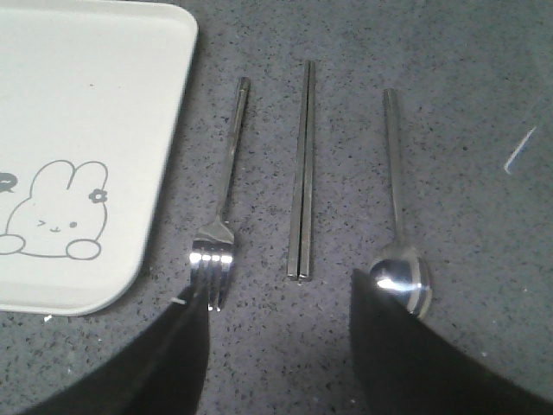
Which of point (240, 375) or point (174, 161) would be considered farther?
point (174, 161)

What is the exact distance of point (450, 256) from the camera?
0.262 metres

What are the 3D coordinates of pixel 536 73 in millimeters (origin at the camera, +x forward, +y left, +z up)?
(347, -212, 101)

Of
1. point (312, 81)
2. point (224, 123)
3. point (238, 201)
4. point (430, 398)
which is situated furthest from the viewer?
point (312, 81)

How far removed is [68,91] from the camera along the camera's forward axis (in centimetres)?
32.8

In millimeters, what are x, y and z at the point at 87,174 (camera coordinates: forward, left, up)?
(289, 126, 16)

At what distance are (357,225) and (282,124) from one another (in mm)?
96

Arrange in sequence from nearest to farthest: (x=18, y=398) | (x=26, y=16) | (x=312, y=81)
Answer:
(x=18, y=398), (x=312, y=81), (x=26, y=16)

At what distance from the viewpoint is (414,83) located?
1.113ft

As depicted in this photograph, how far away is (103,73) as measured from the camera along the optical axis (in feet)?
1.114

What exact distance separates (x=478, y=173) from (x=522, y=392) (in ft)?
0.838

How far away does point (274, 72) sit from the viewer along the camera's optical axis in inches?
13.58

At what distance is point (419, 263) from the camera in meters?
0.258

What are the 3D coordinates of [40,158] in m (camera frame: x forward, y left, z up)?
(0.295, 0.160, 0.027)

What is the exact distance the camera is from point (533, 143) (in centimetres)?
30.9

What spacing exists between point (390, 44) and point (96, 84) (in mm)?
243

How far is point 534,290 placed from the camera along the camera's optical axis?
25.2 centimetres

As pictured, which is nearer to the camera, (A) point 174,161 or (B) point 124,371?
(B) point 124,371

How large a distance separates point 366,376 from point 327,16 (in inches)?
13.71

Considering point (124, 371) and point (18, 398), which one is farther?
point (18, 398)

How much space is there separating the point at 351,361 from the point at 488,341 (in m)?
0.078

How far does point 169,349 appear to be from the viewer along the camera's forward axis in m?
0.080

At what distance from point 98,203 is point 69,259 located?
0.040 m
